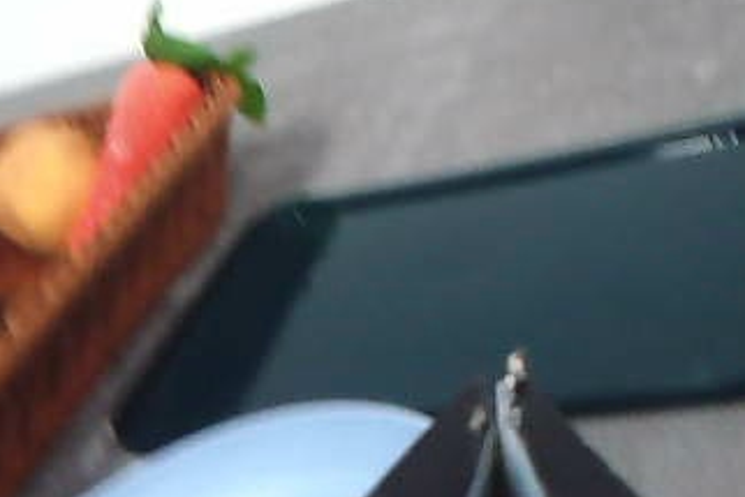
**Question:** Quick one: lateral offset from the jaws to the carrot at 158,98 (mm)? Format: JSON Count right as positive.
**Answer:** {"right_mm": -166}

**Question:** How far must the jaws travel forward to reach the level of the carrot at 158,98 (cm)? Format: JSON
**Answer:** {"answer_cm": 39.3}

